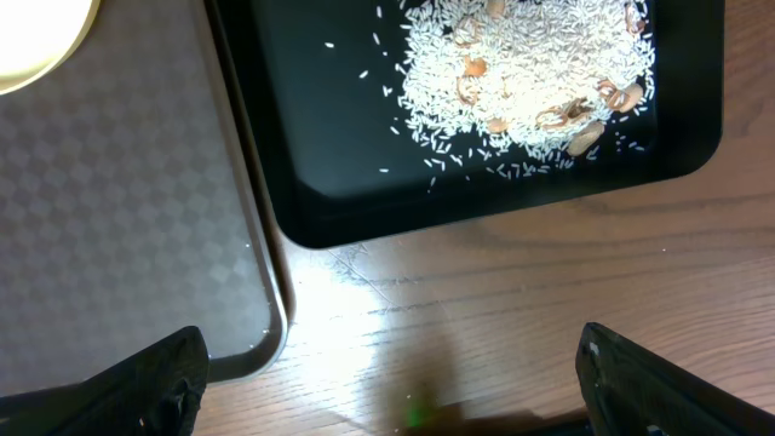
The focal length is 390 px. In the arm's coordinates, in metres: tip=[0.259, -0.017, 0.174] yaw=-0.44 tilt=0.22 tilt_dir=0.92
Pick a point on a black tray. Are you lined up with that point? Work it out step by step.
Black tray: at (316, 113)
Spot straight below the gripper: (373, 212)
Offset right in the image ~ -0.037 m
Offset up in the image ~ 0.067 m
Image right, in the arm's axes = (cos(yaw), sin(yaw)) = (cos(-0.44), sin(-0.44)) = (0.905, -0.426)
Image up, in the arm's axes = (-sin(yaw), cos(yaw)) = (0.426, 0.905)
Move = offset right * image right + offset up * image up = -0.037 * (0.905, -0.426) + 0.067 * (0.426, 0.905) = (-0.005, 0.076) m
Target = tip + move = (0.259, -0.017) + (-0.005, 0.076) = (0.254, 0.059) m
Length of the move = sqrt((-0.005)**2 + 0.076**2) = 0.076 m
Lined up (within 0.02 m)? 0.076 >= 0.02, so no
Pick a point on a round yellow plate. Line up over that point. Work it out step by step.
Round yellow plate: at (44, 24)
Spot straight below the gripper: (373, 212)
Offset right in the image ~ -0.197 m
Offset up in the image ~ 0.117 m
Image right, in the arm's axes = (cos(yaw), sin(yaw)) = (cos(-0.44), sin(-0.44)) = (0.905, -0.426)
Image up, in the arm's axes = (-sin(yaw), cos(yaw)) = (0.426, 0.905)
Move = offset right * image right + offset up * image up = -0.197 * (0.905, -0.426) + 0.117 * (0.426, 0.905) = (-0.128, 0.190) m
Target = tip + move = (0.259, -0.017) + (-0.128, 0.190) = (0.131, 0.173) m
Length of the move = sqrt((-0.128)**2 + 0.190**2) = 0.229 m
Lined up before the move (within 0.02 m)? 0.229 >= 0.02, so no
